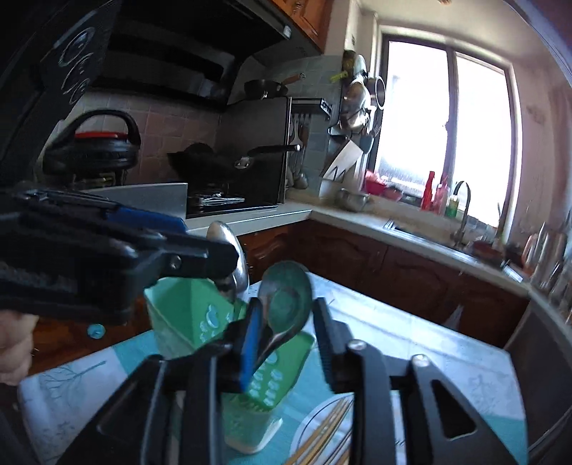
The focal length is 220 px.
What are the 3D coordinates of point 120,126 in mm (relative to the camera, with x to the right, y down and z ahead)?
(-582, -419, 514)

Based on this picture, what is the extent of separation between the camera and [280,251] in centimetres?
85.8

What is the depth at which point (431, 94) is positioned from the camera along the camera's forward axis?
1.083 m

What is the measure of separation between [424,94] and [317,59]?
0.923m

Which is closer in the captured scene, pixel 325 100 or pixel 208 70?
pixel 208 70

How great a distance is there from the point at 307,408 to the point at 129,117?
0.603m

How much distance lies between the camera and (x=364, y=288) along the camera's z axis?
0.800m

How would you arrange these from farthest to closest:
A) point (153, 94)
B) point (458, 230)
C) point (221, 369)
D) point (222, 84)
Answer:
point (458, 230) → point (222, 84) → point (153, 94) → point (221, 369)

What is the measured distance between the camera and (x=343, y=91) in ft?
2.929

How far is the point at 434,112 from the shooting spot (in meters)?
1.125

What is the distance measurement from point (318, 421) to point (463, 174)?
1.719m

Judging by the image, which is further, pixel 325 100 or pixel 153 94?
pixel 325 100

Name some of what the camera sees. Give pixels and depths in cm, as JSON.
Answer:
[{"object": "plate", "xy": [307, 421], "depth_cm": 17.8}, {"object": "wooden chopsticks", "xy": [321, 432], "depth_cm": 16.5}]

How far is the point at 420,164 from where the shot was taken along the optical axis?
50.83 inches

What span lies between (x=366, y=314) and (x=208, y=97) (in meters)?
1.003

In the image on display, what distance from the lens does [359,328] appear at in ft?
1.158

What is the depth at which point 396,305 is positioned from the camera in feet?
2.455

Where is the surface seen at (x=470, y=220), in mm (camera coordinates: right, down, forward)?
(1270, -182, 1110)
